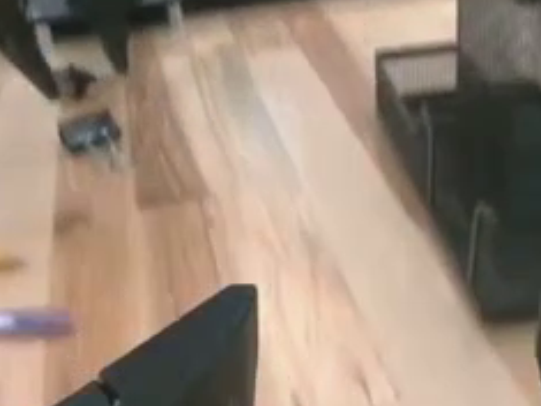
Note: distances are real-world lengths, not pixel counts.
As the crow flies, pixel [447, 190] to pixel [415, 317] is 0.09 m.
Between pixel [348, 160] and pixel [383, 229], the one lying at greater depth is pixel [348, 160].
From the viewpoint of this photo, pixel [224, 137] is 0.46 m away.
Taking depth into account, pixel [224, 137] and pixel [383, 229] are 0.14 m apart.
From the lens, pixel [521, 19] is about 0.36 m away.
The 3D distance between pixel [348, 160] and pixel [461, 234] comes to 0.10 m.
